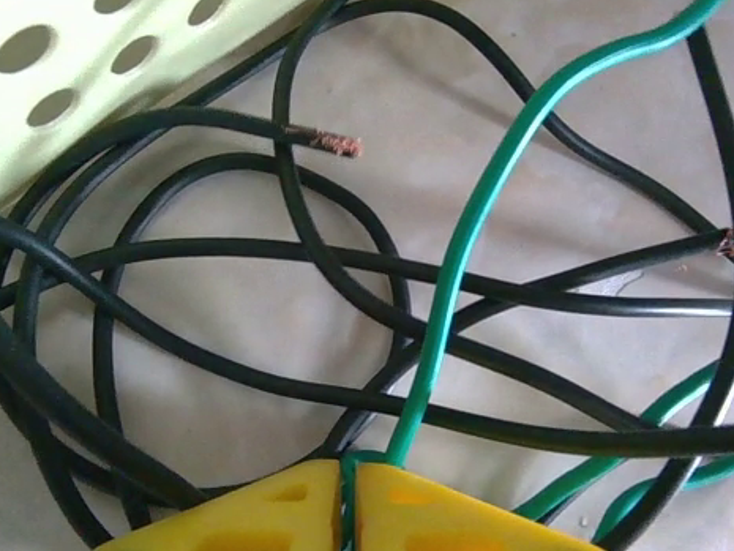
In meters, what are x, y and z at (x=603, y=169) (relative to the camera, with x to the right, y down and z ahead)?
(0.051, -0.023, 0.135)

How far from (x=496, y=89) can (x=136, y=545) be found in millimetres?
110

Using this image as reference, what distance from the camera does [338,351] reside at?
11.2cm

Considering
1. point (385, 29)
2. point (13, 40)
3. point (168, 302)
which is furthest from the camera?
point (385, 29)

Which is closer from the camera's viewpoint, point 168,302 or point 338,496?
point 338,496

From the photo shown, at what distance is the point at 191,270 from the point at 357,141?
4.0 cm

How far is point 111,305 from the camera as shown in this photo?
101 mm

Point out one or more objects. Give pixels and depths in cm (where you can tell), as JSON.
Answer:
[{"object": "green cable", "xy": [479, 224]}, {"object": "pale yellow basket", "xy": [37, 59], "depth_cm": 7.7}]

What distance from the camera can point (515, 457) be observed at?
114mm

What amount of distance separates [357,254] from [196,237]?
0.029m

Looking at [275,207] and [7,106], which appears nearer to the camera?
[7,106]

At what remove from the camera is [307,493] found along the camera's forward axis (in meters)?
0.080

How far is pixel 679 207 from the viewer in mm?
134

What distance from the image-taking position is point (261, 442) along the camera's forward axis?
105 millimetres

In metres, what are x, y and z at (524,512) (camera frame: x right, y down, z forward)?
(0.027, 0.041, 0.109)

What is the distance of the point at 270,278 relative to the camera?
0.113m

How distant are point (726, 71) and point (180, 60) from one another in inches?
4.96

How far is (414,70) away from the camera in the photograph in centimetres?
13.0
